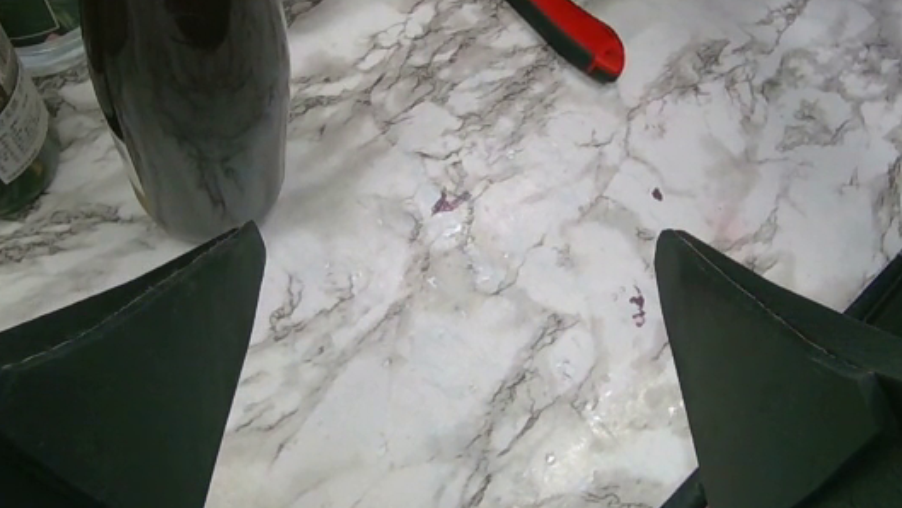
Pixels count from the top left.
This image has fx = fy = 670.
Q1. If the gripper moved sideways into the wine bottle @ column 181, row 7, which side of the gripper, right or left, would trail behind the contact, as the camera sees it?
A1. right

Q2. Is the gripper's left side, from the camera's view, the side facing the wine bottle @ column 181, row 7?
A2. yes

